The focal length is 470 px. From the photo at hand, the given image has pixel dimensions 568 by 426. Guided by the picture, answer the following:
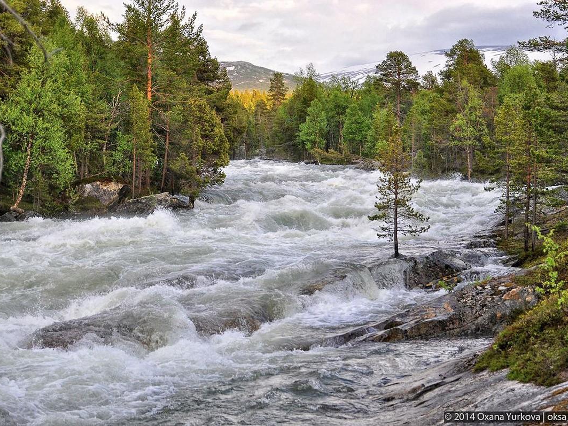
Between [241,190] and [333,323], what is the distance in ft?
94.1

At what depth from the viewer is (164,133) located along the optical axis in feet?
135

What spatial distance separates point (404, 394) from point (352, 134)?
72.6 metres

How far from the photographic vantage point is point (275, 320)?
46.8 ft

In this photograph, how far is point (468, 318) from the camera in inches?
489

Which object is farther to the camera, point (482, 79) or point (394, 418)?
point (482, 79)

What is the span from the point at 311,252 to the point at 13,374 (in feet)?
47.6

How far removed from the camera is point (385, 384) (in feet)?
30.0

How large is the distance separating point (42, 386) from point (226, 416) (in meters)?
4.05

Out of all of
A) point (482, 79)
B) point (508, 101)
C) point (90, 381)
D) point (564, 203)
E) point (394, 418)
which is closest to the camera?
point (394, 418)

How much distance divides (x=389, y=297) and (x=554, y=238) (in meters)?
9.67

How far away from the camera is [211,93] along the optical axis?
172 ft

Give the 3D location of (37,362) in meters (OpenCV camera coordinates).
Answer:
(-5.57, 3.37, 10.64)

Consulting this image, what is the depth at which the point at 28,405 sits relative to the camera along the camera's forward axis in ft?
28.6

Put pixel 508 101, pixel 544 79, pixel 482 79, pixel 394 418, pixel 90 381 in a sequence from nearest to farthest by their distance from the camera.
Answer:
pixel 394 418 → pixel 90 381 → pixel 508 101 → pixel 544 79 → pixel 482 79

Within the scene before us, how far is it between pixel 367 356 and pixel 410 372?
1573 millimetres

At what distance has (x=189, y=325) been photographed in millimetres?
12995

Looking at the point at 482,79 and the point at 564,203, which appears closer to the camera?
the point at 564,203

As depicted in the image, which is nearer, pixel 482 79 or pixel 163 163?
pixel 163 163

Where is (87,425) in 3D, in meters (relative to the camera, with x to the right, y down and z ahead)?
(-3.40, 3.68, 8.14)

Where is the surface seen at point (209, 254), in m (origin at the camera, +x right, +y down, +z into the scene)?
(-3.38, 1.87, 21.38)

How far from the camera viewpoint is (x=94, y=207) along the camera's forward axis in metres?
31.1

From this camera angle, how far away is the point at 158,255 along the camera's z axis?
20743 millimetres
